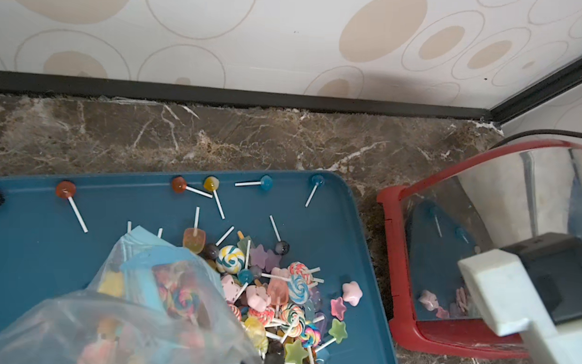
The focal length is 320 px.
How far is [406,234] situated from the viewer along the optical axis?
14.90 inches

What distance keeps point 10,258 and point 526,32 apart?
656 mm

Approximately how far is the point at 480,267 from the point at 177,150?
0.895ft

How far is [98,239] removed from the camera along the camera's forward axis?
25.3cm

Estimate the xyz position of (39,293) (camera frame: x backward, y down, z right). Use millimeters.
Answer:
(-221, 80, -193)

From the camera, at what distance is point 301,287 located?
12.07 inches

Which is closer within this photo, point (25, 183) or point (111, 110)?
point (25, 183)

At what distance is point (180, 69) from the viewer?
1.174 feet

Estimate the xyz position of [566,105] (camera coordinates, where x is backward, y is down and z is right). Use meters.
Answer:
(-0.626, -0.127, 0.490)

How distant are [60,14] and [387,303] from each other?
431 mm

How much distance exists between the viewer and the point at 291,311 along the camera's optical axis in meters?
0.291

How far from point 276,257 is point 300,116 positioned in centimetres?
18.4

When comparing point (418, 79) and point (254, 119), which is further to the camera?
point (418, 79)

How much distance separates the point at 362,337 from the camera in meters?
0.344

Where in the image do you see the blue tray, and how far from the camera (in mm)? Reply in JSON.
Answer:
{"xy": [18, 254], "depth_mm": 223}

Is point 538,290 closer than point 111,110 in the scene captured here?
Yes

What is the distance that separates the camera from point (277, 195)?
355 mm

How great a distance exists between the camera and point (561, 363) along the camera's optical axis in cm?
14.1
